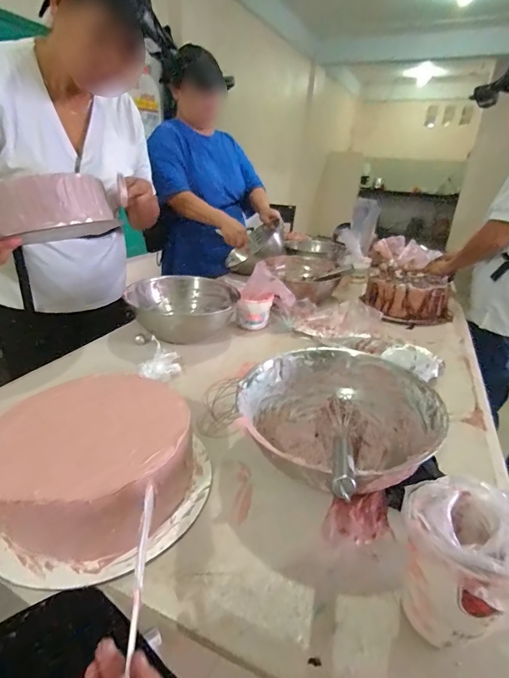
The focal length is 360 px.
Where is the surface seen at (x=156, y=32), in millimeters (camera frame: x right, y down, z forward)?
(-172, -542, 644)

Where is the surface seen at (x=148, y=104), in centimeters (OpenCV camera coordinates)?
(-69.6, -154.0, 239.8)

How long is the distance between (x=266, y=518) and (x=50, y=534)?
0.684 feet

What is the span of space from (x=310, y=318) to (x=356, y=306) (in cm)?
11.4

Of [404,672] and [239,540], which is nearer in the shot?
[404,672]

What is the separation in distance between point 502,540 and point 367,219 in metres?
1.270

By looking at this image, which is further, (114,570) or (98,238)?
(98,238)

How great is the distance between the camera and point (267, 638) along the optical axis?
11.67 inches

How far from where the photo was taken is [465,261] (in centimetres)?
101.5

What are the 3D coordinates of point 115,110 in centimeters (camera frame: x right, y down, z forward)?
(-32.2, -52.9, 84.6)

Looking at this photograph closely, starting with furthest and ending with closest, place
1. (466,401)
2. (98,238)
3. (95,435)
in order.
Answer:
(98,238) > (466,401) > (95,435)

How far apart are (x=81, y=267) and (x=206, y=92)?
0.765 m

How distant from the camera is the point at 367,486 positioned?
0.355 metres

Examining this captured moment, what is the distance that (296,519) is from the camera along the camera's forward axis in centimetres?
39.2

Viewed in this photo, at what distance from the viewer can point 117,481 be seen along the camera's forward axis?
32.7 centimetres

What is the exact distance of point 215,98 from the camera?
125.4cm

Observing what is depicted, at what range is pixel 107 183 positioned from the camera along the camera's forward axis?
0.858m

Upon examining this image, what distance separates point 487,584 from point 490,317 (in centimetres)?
94.1

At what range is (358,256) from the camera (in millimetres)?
1281

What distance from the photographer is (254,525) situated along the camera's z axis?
38.7 centimetres

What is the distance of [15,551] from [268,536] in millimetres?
243

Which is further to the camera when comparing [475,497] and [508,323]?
[508,323]

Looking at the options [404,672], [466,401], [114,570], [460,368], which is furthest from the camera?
[460,368]
